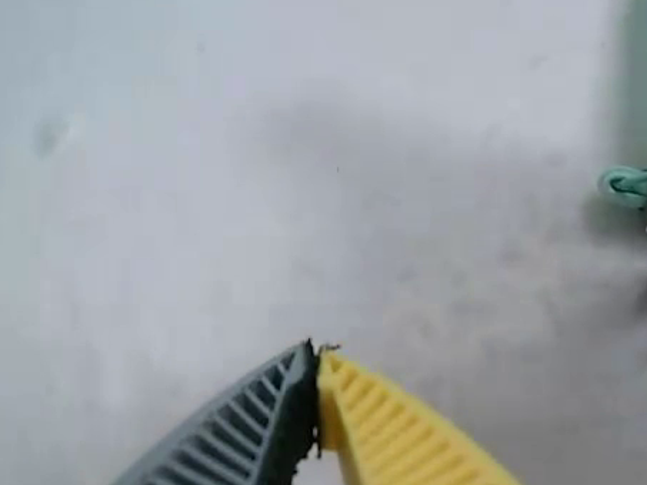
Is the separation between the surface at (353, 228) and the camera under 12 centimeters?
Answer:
no
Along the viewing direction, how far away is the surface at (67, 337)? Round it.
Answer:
26 centimeters
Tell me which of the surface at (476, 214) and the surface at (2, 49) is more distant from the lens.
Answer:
the surface at (2, 49)
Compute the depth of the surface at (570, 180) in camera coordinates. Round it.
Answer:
24 centimeters
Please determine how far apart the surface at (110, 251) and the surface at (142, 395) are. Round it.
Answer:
7 centimeters
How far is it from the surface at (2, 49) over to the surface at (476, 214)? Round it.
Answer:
30 centimeters
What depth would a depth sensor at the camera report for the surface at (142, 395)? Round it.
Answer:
23 centimeters
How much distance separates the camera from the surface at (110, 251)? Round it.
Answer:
28 centimeters
